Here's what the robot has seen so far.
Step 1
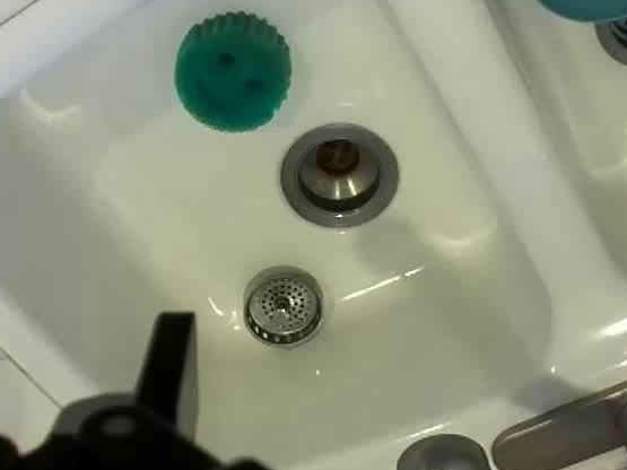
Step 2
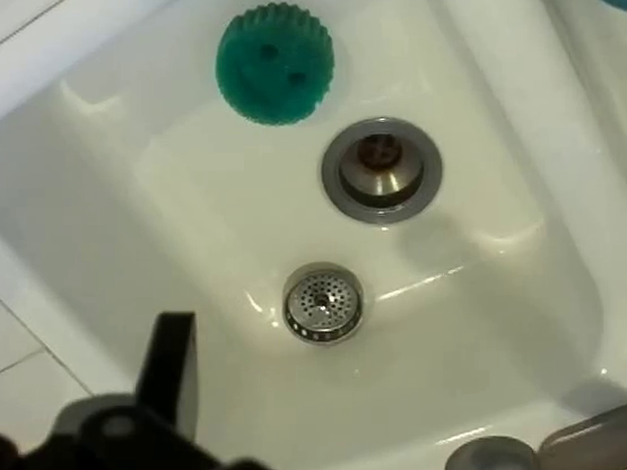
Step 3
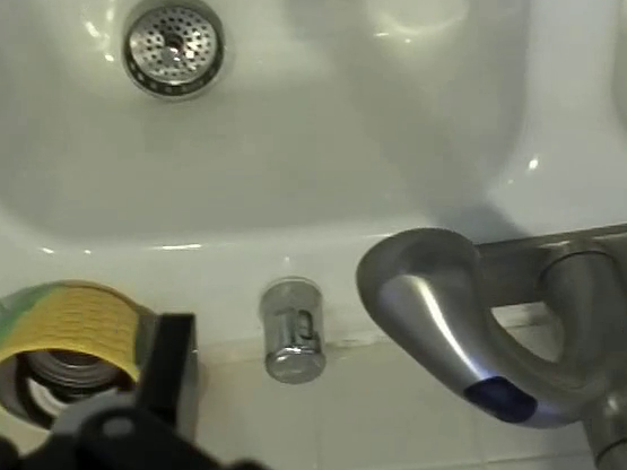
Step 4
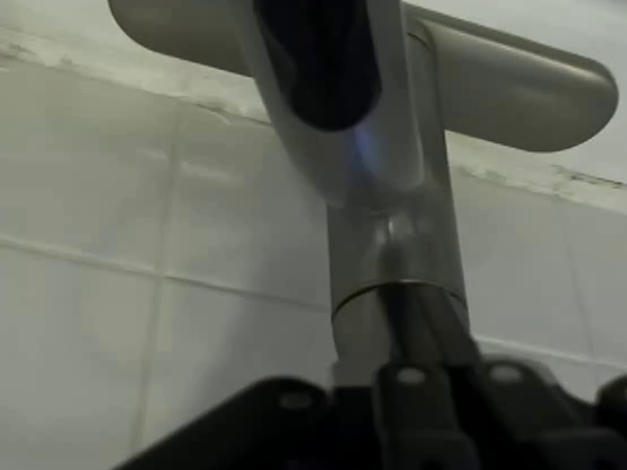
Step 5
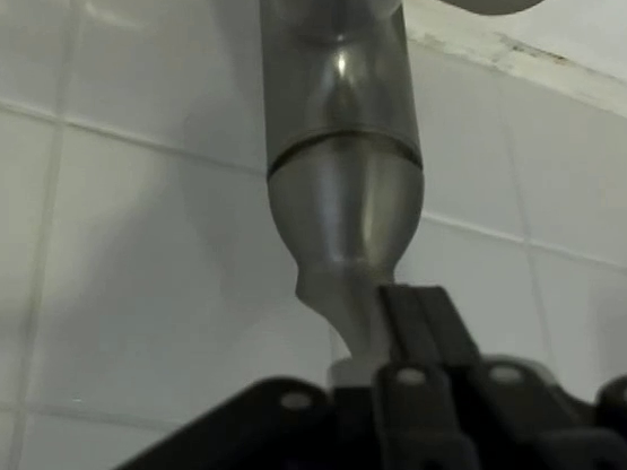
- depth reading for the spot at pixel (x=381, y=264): 24.4 centimeters
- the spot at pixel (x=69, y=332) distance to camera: 26.3 centimeters
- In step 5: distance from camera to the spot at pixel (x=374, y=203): 24.5 centimeters
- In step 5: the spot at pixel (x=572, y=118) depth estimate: 46.1 centimeters
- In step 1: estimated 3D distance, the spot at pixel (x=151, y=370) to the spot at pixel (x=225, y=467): 3.6 centimeters
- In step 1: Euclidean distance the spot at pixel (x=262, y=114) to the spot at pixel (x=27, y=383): 30.0 centimeters
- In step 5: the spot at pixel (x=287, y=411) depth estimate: 11.6 centimeters
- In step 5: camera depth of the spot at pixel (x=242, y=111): 34.4 centimeters
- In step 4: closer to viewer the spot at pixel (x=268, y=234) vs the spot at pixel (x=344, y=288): the spot at pixel (x=344, y=288)
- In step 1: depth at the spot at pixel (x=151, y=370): 13.0 centimeters
